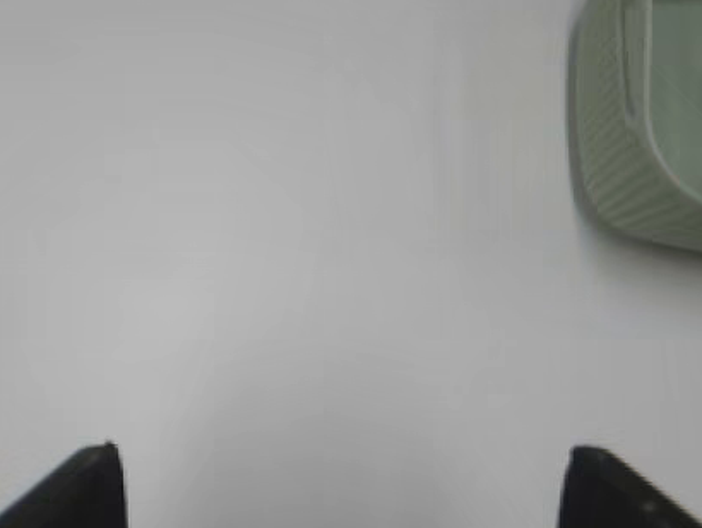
**Question:** In the actual world, pixel 202,311 is how far from pixel 468,222 in millimetres? Just the number.
**Answer:** 125

**Question:** So how far away from us is pixel 468,222 in this picture in millimetres? Just the number.
**Answer:** 382

**Question:** Where along the depth axis is pixel 517,278, counting from the camera in millimetres? Just the number.
**Answer:** 378

**Question:** Of the two, pixel 7,451 and pixel 339,23, which one is farther back?
**Answer:** pixel 339,23

